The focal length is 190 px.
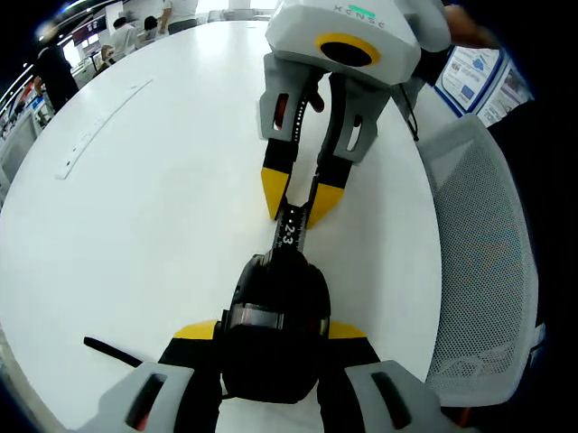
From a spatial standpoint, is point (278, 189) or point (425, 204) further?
point (425, 204)

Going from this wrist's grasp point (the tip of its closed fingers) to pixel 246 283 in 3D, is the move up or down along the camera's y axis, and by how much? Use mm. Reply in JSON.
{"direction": "up", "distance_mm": 34}

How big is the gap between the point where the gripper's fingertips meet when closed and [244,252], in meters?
0.068

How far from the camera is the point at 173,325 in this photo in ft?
0.435

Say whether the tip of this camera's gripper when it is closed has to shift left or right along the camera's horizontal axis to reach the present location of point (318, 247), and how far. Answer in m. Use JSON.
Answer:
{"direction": "right", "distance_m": 0.032}

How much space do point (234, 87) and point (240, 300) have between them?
1.091 ft

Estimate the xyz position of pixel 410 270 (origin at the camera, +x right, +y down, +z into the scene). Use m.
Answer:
(0.142, 0.044, 0.166)

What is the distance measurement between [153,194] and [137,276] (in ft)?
0.291

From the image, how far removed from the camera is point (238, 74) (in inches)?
11.11

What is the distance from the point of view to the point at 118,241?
0.500ft

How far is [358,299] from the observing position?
15.4 cm

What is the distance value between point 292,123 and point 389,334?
0.205 metres

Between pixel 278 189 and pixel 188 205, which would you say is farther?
pixel 188 205

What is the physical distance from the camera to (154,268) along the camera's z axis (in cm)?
14.8

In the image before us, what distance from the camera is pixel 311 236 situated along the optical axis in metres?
0.171

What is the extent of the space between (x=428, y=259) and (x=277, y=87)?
23.3cm

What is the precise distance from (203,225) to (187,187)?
5.0 centimetres

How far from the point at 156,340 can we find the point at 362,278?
0.650ft

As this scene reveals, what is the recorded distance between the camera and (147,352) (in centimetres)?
11.9

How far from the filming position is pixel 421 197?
204mm

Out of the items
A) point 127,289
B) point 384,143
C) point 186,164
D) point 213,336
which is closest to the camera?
point 213,336

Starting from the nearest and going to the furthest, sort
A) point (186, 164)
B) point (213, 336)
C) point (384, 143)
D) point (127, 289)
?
point (213, 336) < point (127, 289) < point (186, 164) < point (384, 143)

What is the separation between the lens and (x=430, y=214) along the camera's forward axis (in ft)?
0.643

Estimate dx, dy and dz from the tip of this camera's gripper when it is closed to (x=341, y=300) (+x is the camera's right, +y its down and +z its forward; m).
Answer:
(0.052, 0.004, 0.037)

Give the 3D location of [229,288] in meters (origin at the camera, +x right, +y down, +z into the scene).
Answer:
(-0.040, 0.049, 0.150)

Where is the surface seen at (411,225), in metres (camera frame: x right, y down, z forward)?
(0.157, -0.004, 0.186)
